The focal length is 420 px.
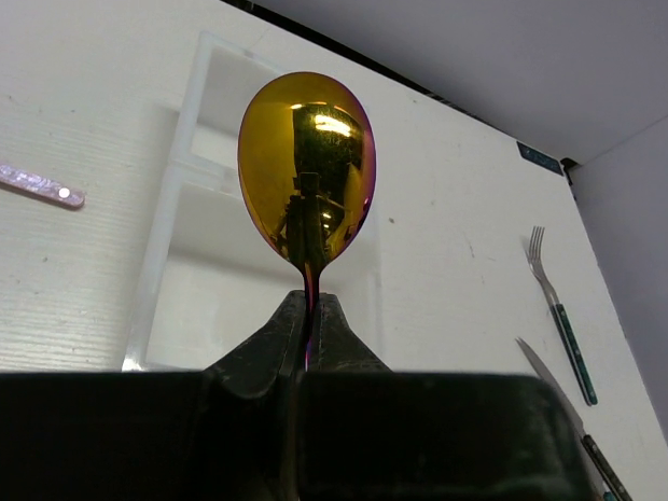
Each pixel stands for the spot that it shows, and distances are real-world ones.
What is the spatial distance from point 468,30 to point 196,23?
0.324m

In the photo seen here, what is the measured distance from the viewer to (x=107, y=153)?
30.3 cm

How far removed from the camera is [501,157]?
60.6 cm

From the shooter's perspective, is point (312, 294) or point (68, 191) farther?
point (68, 191)

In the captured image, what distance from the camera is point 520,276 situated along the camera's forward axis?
50.7 centimetres

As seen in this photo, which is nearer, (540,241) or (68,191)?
(68,191)

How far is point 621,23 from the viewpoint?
0.510m

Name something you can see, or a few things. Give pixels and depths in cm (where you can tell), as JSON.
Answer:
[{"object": "teal-handled fork", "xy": [569, 348], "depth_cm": 48.9}, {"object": "knife", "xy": [554, 386]}]

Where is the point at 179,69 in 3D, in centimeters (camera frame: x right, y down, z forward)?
(-13.6, -15.9, 36.9)

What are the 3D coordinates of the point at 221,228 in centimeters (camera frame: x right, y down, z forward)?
(-7.4, -1.4, 27.6)

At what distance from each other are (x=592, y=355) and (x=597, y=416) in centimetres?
7.6

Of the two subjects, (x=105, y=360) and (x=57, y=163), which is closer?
(x=105, y=360)

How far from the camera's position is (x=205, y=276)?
0.987 feet

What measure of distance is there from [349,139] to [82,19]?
1.117 feet

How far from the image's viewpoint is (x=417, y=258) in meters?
0.426

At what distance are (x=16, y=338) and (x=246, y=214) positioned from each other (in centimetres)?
14.5

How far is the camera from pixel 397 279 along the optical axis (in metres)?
0.399

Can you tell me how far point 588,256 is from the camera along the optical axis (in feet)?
2.026
